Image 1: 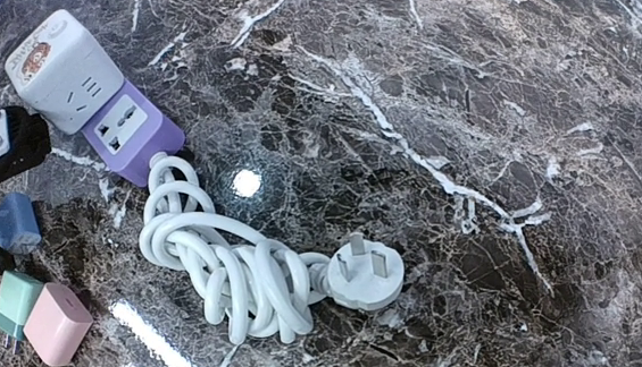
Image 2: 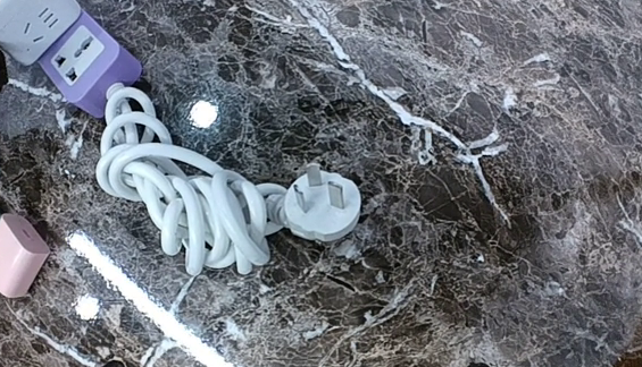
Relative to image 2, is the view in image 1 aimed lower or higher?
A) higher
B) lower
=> A) higher
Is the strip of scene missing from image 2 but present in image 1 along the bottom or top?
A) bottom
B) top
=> B) top
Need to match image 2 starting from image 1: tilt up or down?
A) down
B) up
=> A) down
